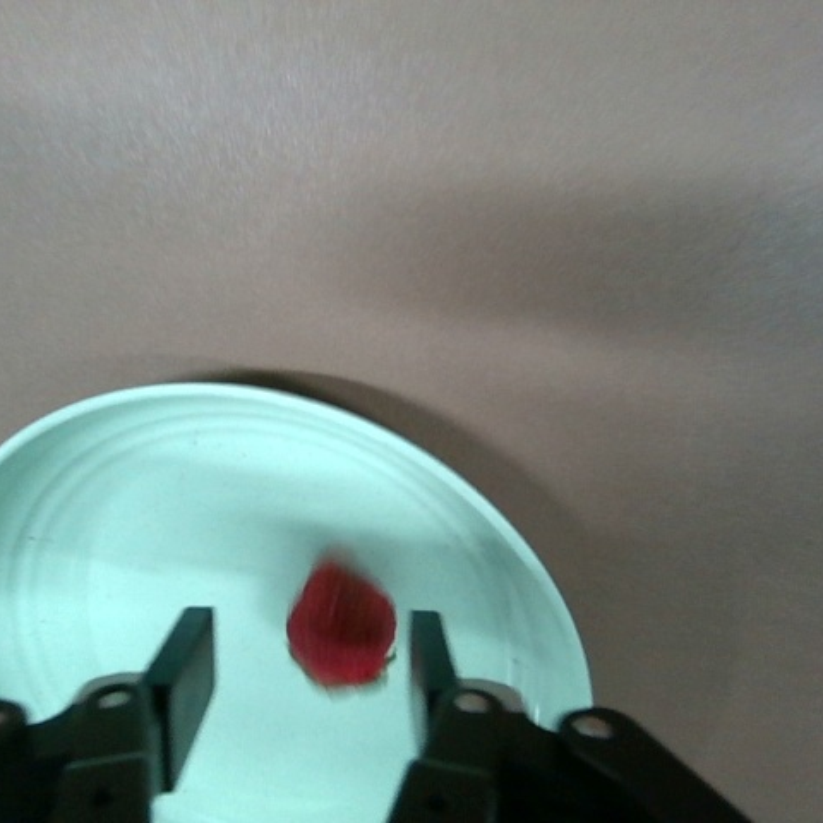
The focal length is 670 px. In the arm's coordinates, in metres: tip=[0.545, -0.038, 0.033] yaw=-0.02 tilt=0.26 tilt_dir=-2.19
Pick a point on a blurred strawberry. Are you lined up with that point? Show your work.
Blurred strawberry: pixel (343, 626)
Spot straight below the gripper: (310, 670)
Gap right in the picture ~ 0.009 m
Gap up in the picture ~ 0.013 m
Picture right, in the arm's axes = (cos(yaw), sin(yaw)) = (cos(-0.02), sin(-0.02)) = (1.000, -0.020)
Picture up, in the arm's axes = (-sin(yaw), cos(yaw)) = (0.020, 1.000)
Move = gap right * picture right + gap up * picture up = 0.009 * (1.000, -0.020) + 0.013 * (0.020, 1.000) = (0.009, 0.013) m
Goal = tip + move = (0.545, -0.038) + (0.009, 0.013) = (0.554, -0.025) m
Distance to move = sqrt(0.009**2 + 0.013**2) = 0.016 m
Lined up (within 0.02 m)? 0.016 < 0.02, so yes
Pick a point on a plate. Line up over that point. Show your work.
Plate: pixel (90, 515)
Spot straight below the gripper: (310, 670)
Gap right in the picture ~ -0.074 m
Gap up in the picture ~ 0.021 m
Picture right, in the arm's axes = (cos(yaw), sin(yaw)) = (cos(-0.02), sin(-0.02)) = (1.000, -0.020)
Picture up, in the arm's axes = (-sin(yaw), cos(yaw)) = (0.020, 1.000)
Move = gap right * picture right + gap up * picture up = -0.074 * (1.000, -0.020) + 0.021 * (0.020, 1.000) = (-0.074, 0.022) m
Goal = tip + move = (0.545, -0.038) + (-0.074, 0.022) = (0.471, -0.016) m
Distance to move = sqrt((-0.074)**2 + 0.022**2) = 0.077 m
Lined up already (within 0.02 m)? 0.077 >= 0.02, so no
